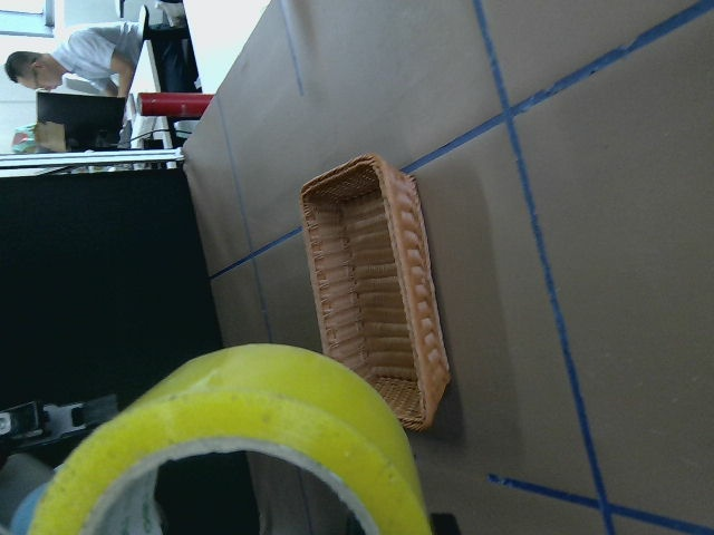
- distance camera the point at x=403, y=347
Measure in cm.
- 72.7 centimeters.
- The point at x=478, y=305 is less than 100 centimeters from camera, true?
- Yes.
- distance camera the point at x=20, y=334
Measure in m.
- 1.326 meters.
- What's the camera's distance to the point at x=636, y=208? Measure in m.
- 0.426 meters.
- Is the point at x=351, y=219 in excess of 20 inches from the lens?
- Yes.
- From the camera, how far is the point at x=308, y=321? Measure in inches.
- 39.4 inches.
